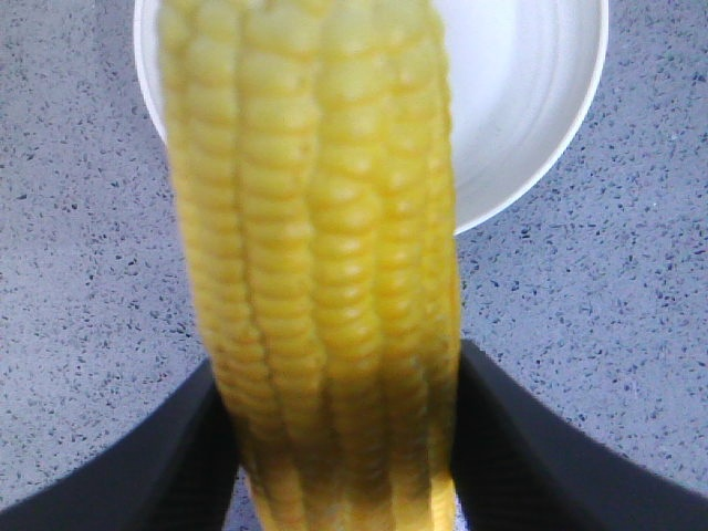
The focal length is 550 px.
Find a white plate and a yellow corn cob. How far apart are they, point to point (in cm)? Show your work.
White plate: at (527, 58), depth ≈ 24.0 cm
Yellow corn cob: at (308, 118), depth ≈ 7.1 cm
Offset across the image ≈ 10.7 cm
Depth offset = 24.0 - 7.1 = 16.9 cm
Distance = sqrt(offset across the image^2 + depth offset^2) = sqrt(10.7^2 + 16.9^2) = 20.0 cm
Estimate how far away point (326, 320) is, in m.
0.08
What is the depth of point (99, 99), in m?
0.27
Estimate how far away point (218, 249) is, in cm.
7.9
